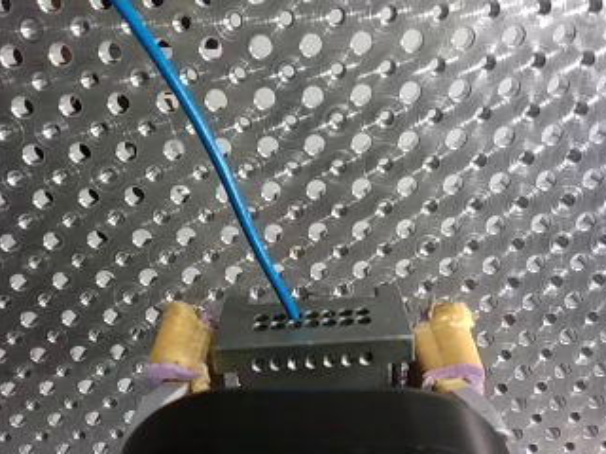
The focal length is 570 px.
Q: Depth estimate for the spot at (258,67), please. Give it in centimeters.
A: Approx. 24.4 cm.
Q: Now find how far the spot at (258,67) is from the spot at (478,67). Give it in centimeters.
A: Approx. 9.4 cm.
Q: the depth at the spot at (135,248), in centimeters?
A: Approx. 27.0 cm.
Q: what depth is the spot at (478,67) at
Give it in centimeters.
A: Approx. 24.6 cm.
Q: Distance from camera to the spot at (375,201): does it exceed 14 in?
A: No.
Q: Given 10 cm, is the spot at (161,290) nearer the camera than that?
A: No.
